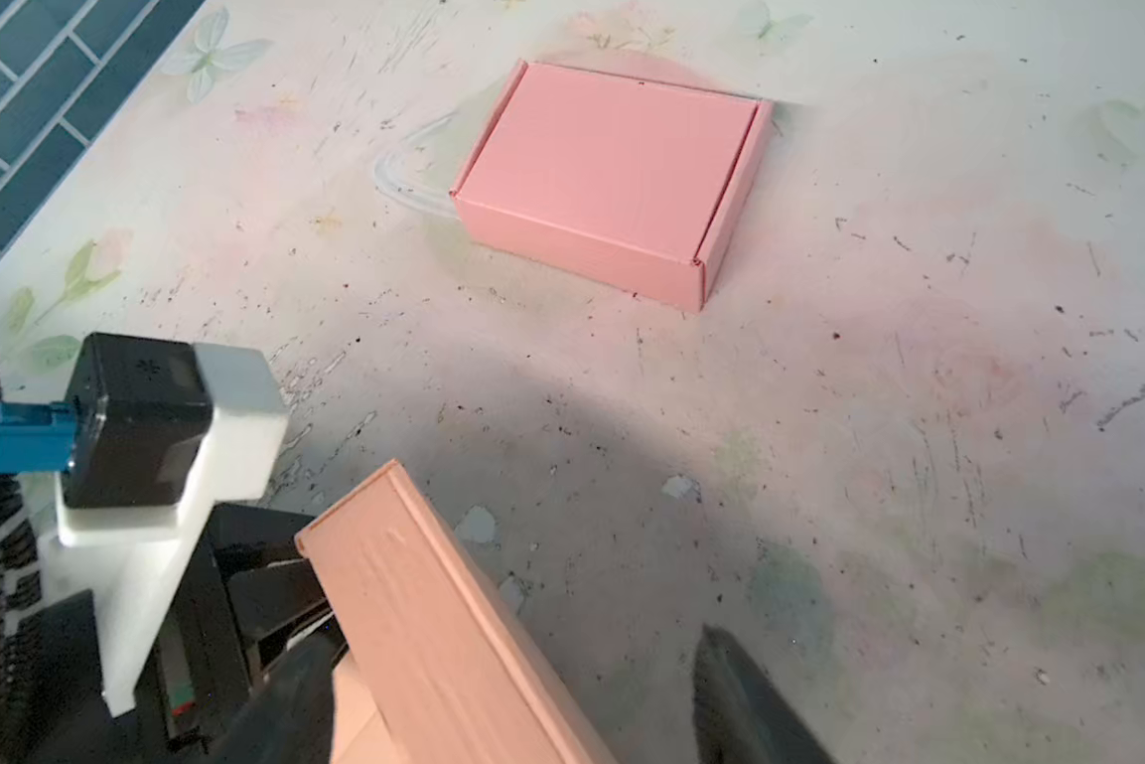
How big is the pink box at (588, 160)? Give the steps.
True size ≈ 15.6 cm
Opposite edges: (486, 128), (740, 210)
Apparent size = √((740 − 486)² + (210 − 128)²) = 267 px
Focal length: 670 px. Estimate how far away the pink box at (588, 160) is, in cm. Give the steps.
Distance = focal length × true size ÷ apparent size = 670 × 15.6 ÷ 267 = 39.1 cm
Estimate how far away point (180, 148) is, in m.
0.568
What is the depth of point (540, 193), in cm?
37.7
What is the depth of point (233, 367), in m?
0.182
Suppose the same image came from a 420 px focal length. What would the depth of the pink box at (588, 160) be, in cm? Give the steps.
Distance = focal length × true size ÷ apparent size = 420 × 15.6 ÷ 267 = 24.5 cm
